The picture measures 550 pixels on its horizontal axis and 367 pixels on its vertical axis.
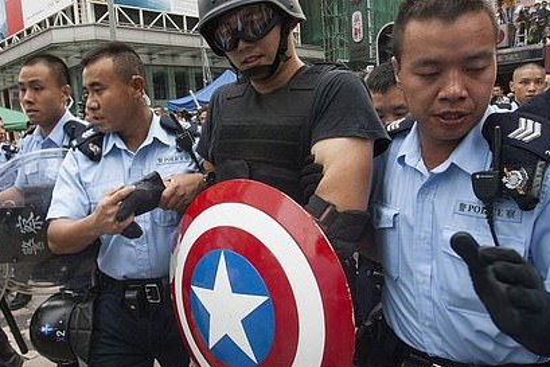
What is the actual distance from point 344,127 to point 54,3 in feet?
84.9

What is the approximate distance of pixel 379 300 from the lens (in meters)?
1.56

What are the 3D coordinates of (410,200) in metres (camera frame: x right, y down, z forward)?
(0.38, 0.05, 1.40)

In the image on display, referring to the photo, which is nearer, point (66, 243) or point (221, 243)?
point (221, 243)

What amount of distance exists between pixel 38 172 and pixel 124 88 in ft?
1.98

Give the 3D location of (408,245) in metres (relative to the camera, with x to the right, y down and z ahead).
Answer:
(0.37, 0.17, 1.39)

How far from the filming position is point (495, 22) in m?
1.31

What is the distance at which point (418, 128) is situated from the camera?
149 centimetres

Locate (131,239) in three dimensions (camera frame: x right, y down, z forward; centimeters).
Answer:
(-60, 24, 211)

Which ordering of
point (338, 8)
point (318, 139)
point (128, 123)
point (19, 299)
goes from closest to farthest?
point (318, 139)
point (128, 123)
point (19, 299)
point (338, 8)

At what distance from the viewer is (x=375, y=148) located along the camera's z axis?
1.57 m

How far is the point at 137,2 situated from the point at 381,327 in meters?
25.9

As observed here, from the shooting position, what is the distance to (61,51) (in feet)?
74.8

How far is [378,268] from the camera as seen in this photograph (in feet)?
5.15

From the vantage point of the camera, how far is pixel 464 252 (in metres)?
0.96

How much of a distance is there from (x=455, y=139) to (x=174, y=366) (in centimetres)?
151

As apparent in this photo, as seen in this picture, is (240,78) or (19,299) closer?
(240,78)

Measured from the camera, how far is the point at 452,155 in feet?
4.35

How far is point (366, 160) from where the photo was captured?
1.43m

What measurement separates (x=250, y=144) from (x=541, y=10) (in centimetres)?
1400

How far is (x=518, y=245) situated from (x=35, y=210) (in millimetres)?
1921

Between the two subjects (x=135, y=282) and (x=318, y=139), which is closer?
(x=318, y=139)

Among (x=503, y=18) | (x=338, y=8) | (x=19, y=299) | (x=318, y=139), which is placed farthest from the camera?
(x=338, y=8)
